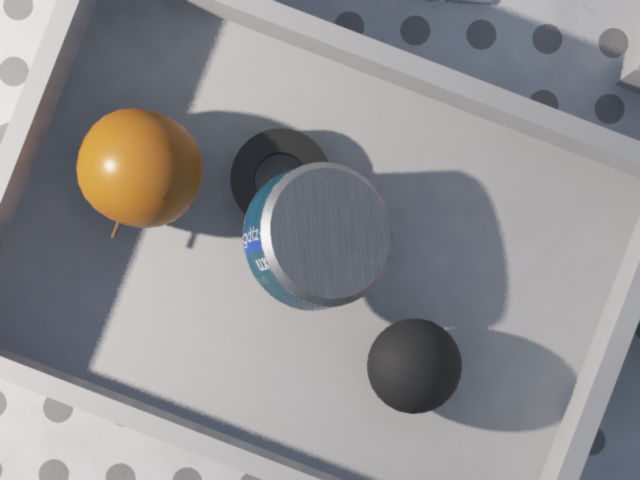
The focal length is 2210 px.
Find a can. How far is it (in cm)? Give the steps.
Location: (318, 236)
Endpoints: (247, 260), (388, 213)
Span in the image = √((388 - 247)² + (260 - 213)²) = 149 px
Actual span ≈ 8.8 cm
Distance from the camera = focal length · actual span / span in the image = 2210 · 8.8 / 149 = 130.5 cm
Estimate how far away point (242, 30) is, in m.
1.348
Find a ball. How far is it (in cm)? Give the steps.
Location: (414, 366)
Endpoints: (367, 366), (461, 366)
Span in the image = 461 - 367 = 94 px
Actual span ≈ 5.5 cm
Distance from the camera = focal length · actual span / span in the image = 2210 · 5.5 / 94 = 129.3 cm
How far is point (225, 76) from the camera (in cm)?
134.7
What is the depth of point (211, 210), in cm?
134.4
